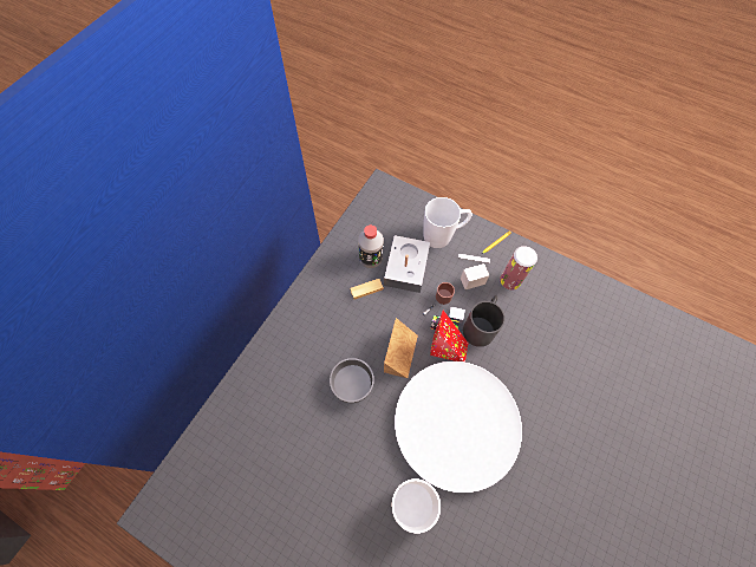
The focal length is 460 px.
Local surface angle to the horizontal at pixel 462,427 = 0 degrees
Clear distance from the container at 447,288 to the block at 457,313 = 1.7 cm
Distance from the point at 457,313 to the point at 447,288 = 7.4 cm
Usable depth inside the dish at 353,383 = 3.2 cm
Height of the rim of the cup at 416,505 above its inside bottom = 7.8 cm
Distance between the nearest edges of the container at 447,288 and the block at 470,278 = 3.8 cm
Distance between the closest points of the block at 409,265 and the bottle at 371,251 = 1.9 cm
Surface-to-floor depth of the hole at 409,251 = 1.5 cm
